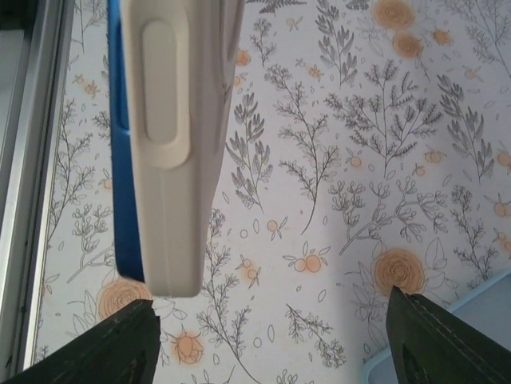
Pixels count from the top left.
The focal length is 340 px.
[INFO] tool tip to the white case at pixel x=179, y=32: 0.08 meters
